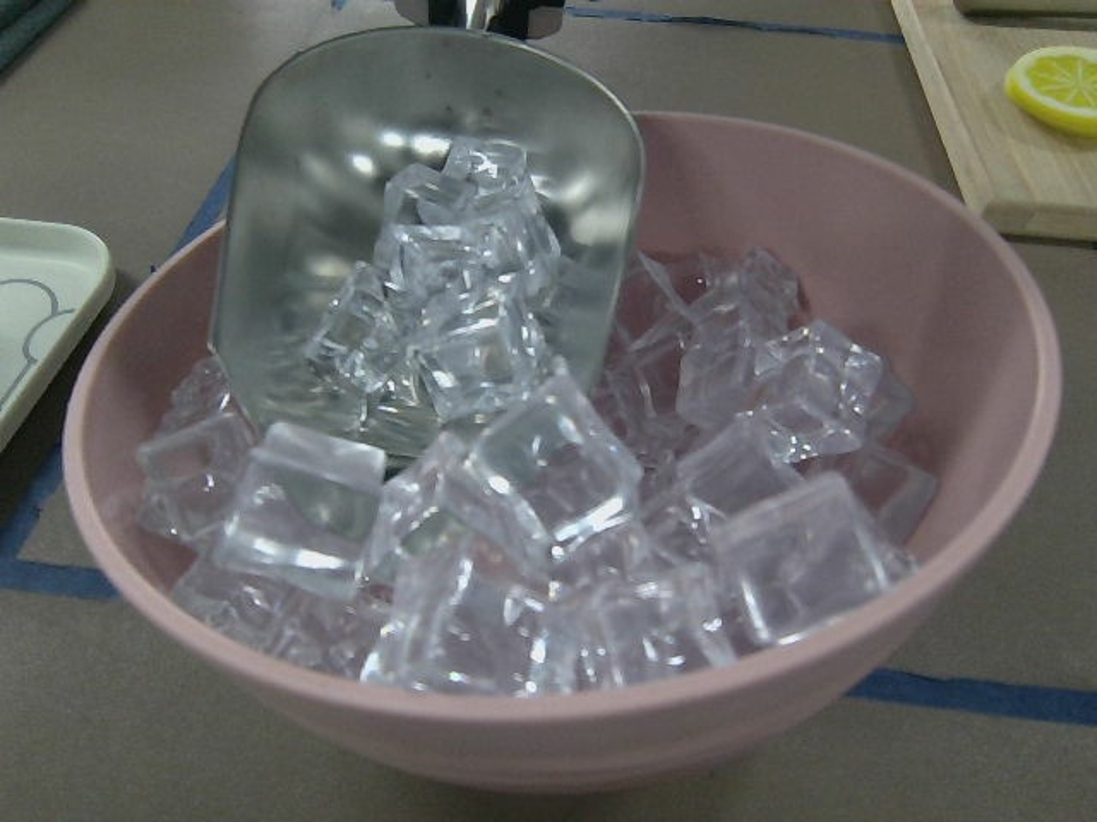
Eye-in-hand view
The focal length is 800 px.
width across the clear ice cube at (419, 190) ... 0.024 metres
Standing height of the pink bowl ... 0.116 metres
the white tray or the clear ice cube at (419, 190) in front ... The clear ice cube
